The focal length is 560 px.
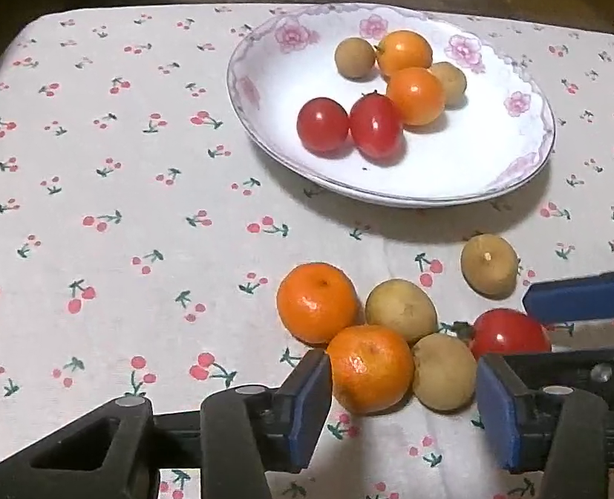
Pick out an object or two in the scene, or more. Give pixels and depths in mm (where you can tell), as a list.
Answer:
- lone longan [490,265]: 234 mm
- white flowered plate [396,193]
- red tomato [509,333]: 206 mm
- mandarin [369,367]: 193 mm

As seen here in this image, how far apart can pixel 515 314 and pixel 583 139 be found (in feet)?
0.594

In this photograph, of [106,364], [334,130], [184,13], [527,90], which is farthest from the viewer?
[184,13]

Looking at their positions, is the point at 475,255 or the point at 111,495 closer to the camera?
the point at 111,495

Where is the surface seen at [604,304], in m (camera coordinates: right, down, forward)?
(0.109, 0.021, 0.183)

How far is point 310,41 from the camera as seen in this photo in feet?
1.093

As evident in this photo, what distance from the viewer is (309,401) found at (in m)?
0.117

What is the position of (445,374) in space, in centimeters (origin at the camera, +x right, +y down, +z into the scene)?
(5.1, 4.7, 19.9)

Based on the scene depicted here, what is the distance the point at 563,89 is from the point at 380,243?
214 mm

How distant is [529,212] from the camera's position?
283mm

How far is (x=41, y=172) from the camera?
0.267 m

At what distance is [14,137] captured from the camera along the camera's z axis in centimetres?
27.9

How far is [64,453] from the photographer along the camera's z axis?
3.17 inches

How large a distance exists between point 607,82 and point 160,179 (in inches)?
13.33

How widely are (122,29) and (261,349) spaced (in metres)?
0.263

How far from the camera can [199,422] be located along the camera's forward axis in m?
0.099

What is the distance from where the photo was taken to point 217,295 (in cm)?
23.5

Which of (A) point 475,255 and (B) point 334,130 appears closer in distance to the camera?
(A) point 475,255
